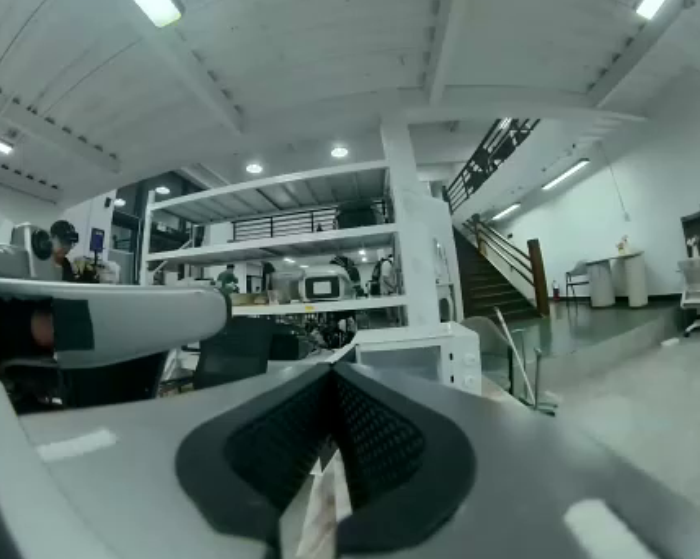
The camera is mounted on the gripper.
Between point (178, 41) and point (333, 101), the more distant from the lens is point (333, 101).
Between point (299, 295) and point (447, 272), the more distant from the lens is point (447, 272).
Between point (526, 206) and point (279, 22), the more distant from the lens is point (526, 206).
